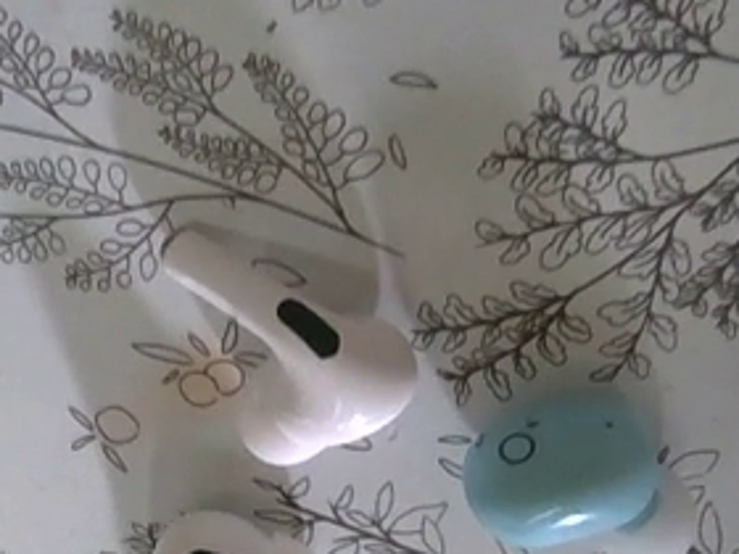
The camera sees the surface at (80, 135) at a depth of 120 millimeters.
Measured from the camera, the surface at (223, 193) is 122 millimeters away.
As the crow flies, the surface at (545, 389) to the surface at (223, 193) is 45 millimeters.
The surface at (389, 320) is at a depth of 126 millimeters.
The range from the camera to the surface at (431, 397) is 130 millimeters.
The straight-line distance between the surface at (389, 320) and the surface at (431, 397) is 11 millimeters.
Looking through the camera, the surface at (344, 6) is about 115 millimeters away.
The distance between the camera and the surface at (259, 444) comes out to 121 millimeters.
